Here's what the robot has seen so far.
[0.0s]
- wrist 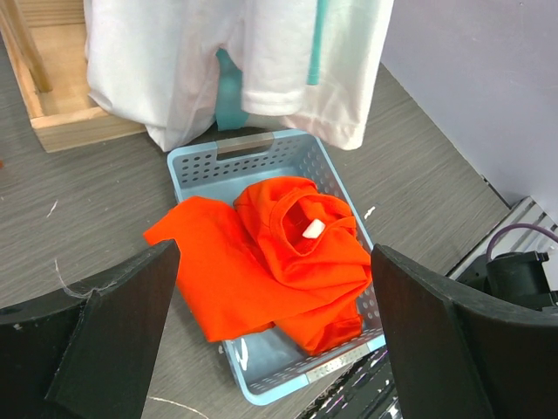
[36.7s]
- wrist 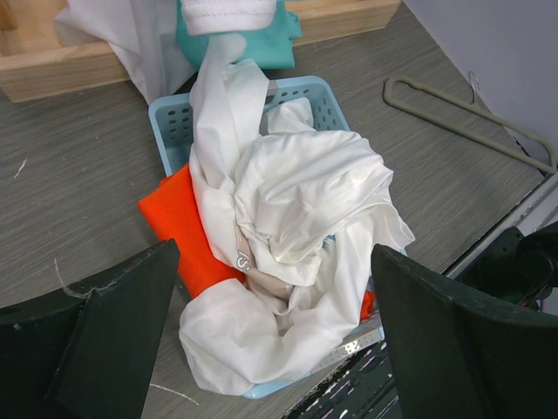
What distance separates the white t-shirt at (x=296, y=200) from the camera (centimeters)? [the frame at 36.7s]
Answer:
approximately 27.5 cm
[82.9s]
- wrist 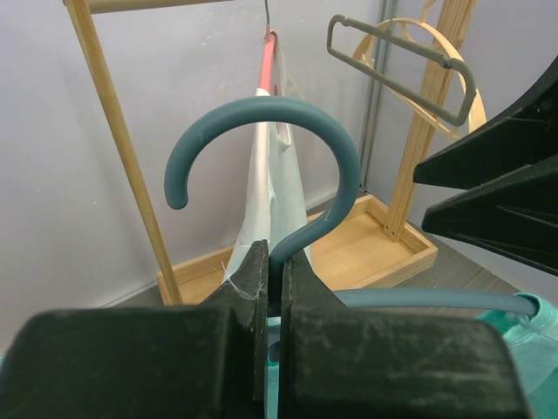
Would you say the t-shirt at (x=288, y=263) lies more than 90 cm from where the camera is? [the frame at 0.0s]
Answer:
no
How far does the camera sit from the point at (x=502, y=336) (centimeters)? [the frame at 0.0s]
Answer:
approximately 6.4 cm
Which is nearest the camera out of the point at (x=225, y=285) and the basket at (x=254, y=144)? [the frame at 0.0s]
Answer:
the point at (x=225, y=285)
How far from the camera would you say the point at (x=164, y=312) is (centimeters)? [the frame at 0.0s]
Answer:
approximately 13.3 cm
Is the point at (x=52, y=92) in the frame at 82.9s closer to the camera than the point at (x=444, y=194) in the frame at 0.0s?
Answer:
yes
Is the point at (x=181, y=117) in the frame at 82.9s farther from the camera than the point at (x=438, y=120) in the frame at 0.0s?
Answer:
no
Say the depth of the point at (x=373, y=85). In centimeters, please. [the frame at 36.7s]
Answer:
approximately 54.3 cm
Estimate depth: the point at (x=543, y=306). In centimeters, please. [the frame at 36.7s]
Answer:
approximately 49.1 cm
